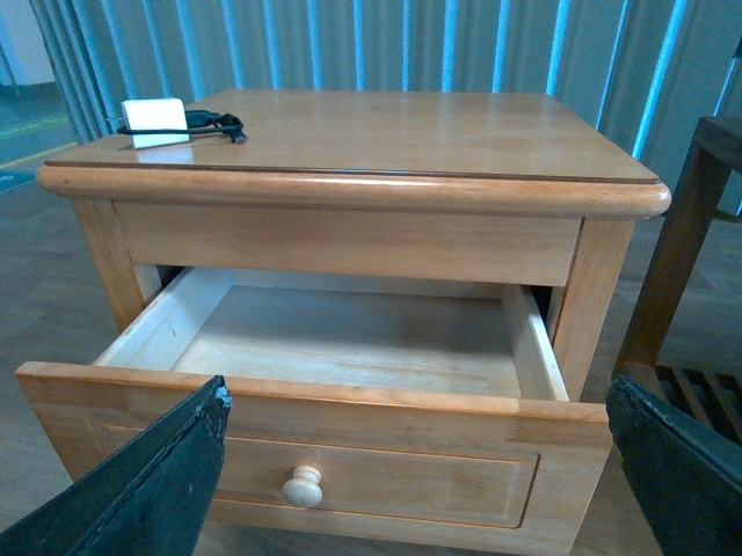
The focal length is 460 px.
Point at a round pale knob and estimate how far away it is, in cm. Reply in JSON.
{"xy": [303, 491], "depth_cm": 28.7}
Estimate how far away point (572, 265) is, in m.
0.358
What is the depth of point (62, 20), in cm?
160.2
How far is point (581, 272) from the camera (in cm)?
35.8
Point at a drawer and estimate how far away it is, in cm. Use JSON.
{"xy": [383, 404], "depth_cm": 26.3}
